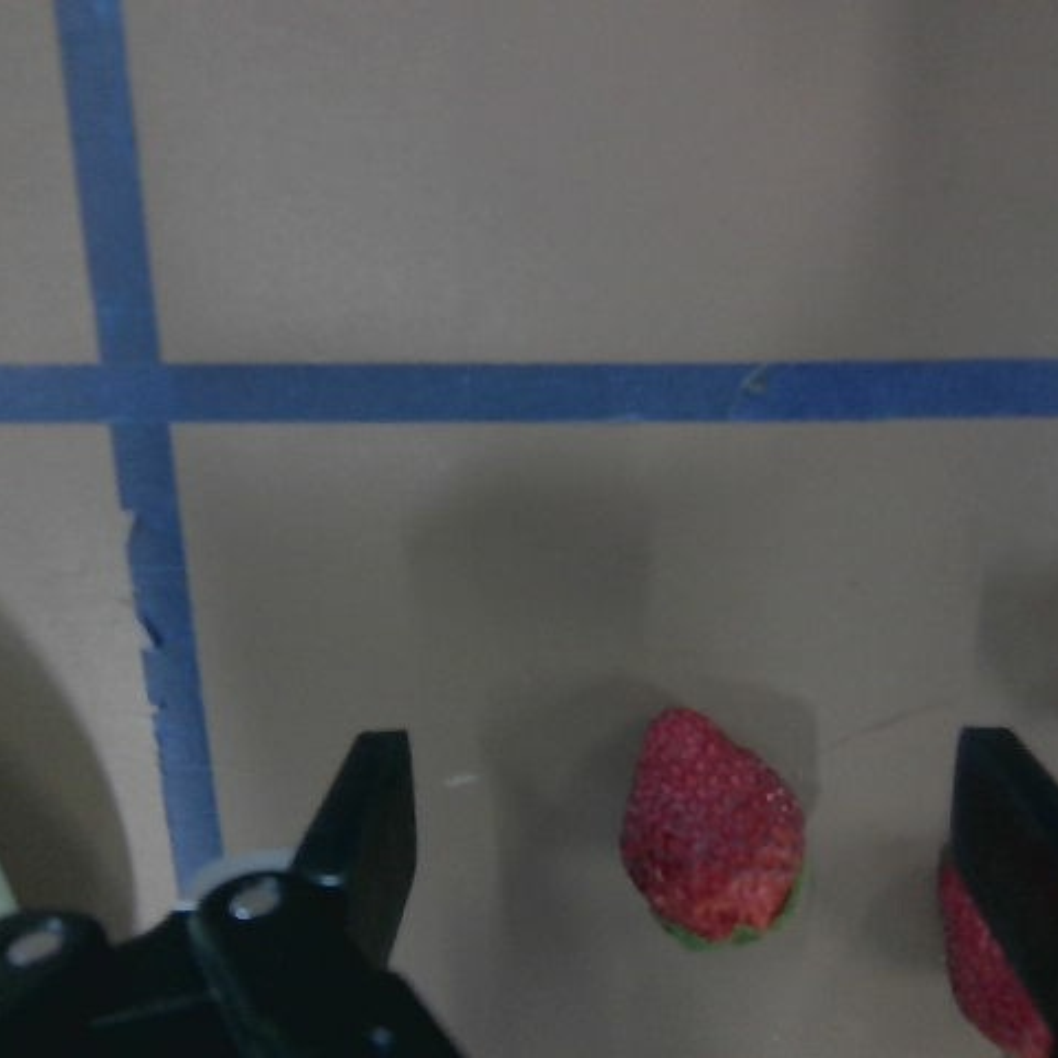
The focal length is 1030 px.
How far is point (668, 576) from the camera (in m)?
0.177
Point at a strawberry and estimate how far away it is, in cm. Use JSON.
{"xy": [715, 825], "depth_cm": 16.6}
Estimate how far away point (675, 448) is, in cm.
16.9
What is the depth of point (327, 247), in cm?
15.8
